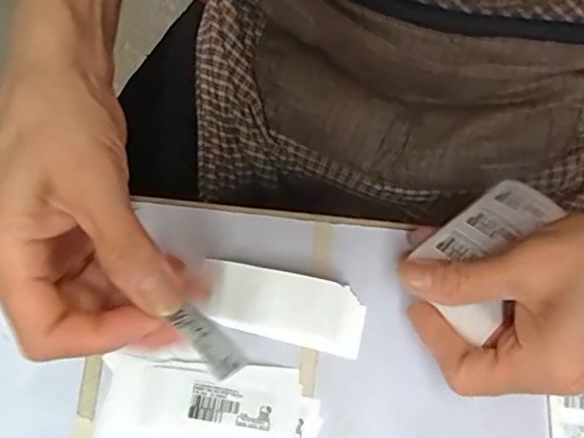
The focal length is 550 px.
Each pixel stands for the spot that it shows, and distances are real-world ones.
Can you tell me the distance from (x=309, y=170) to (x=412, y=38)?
12.8 cm

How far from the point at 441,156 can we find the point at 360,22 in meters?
0.11

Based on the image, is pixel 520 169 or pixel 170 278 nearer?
pixel 170 278

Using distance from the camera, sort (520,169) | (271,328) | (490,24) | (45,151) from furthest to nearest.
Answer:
(520,169) > (490,24) > (271,328) > (45,151)

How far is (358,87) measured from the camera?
1.320 ft

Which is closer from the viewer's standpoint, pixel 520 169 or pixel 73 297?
pixel 73 297

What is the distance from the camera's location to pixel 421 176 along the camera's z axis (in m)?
0.40

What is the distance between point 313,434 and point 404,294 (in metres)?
0.09

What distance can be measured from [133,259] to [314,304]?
0.388ft

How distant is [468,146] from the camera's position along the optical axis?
392mm

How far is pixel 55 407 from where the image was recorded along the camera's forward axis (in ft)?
0.96

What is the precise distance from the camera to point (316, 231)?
325mm

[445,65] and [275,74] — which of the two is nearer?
[445,65]

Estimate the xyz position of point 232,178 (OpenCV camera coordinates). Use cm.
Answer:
(-4.5, -3.1, 41.8)

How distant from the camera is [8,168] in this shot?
0.19 metres

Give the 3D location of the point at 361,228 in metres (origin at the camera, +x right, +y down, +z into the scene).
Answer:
(0.040, 0.006, 0.326)

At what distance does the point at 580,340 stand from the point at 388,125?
0.744ft

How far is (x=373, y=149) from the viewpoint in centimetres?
41.6

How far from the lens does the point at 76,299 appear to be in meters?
0.22

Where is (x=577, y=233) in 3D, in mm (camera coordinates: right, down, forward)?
(113, 6, 224)

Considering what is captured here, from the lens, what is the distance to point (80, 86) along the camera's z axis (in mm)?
210

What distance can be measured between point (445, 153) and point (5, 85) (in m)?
0.29

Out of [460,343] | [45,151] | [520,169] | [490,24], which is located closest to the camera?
[45,151]
